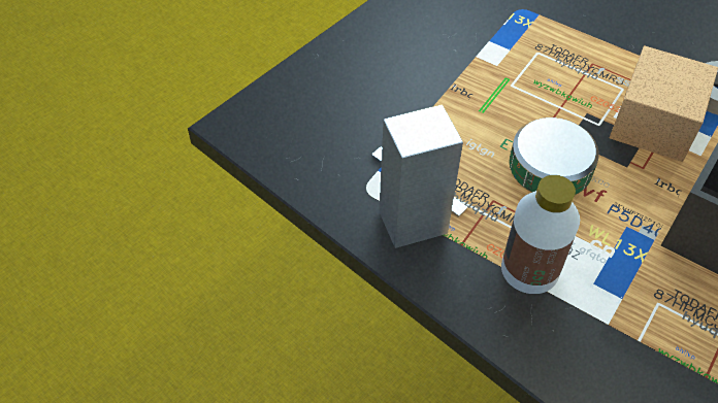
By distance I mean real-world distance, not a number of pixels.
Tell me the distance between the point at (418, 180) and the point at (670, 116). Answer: 0.287 m.
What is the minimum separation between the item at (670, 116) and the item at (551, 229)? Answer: 0.168 m.
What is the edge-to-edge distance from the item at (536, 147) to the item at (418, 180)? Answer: 0.090 m.
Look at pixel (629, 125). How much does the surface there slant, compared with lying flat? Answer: 90°.
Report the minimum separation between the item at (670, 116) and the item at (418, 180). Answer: 0.211 m.
